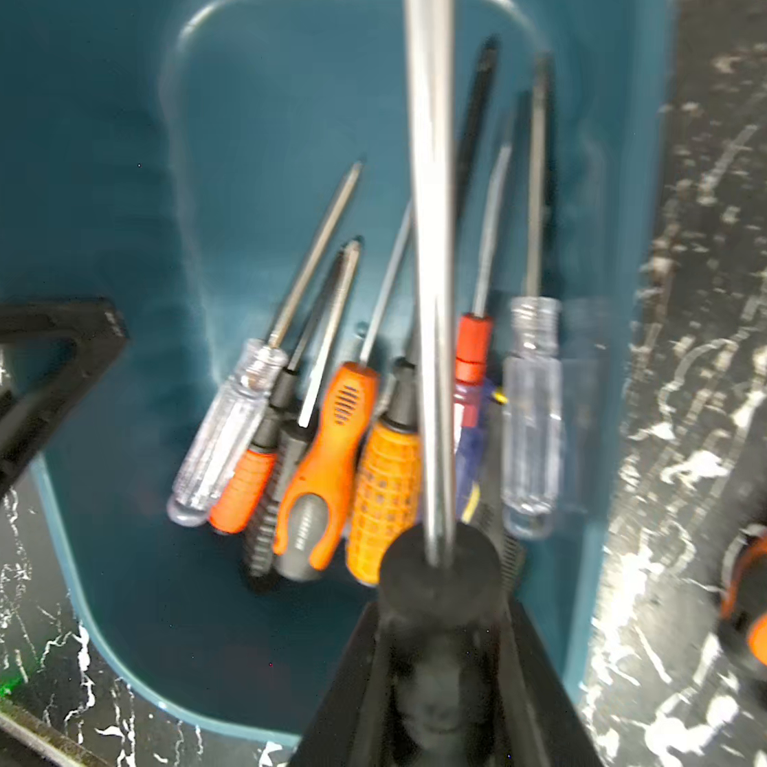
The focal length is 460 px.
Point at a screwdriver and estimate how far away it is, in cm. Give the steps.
Pixel: (226, 433)
Opposite edges: (180, 524), (361, 162)
Span in the image = √((361 - 180)² + (524 - 162)²) = 405 px
Physical span ≈ 15.2 cm
Depth = focal length × physical span / span in the image = 460 × 15.2 / 405 = 17.3 cm
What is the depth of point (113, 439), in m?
0.166
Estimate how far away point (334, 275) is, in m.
0.187
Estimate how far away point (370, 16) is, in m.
0.168
